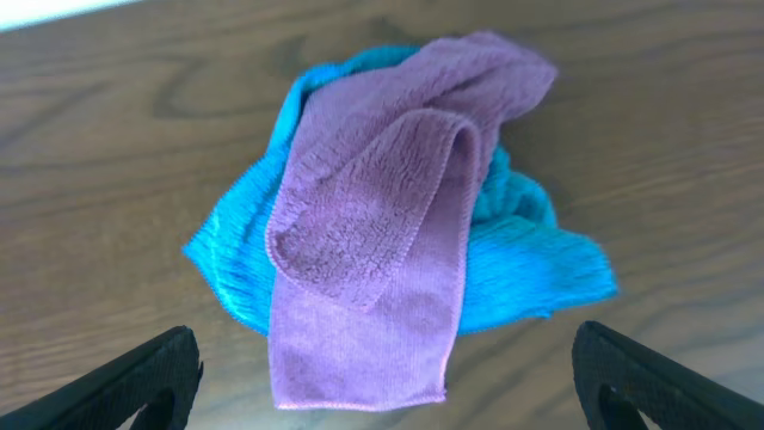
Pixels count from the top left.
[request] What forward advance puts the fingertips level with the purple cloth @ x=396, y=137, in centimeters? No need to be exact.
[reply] 12
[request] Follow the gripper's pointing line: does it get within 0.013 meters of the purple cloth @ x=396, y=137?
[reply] no
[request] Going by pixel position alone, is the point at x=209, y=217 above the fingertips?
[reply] yes
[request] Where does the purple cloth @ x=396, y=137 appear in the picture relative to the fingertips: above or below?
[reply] above
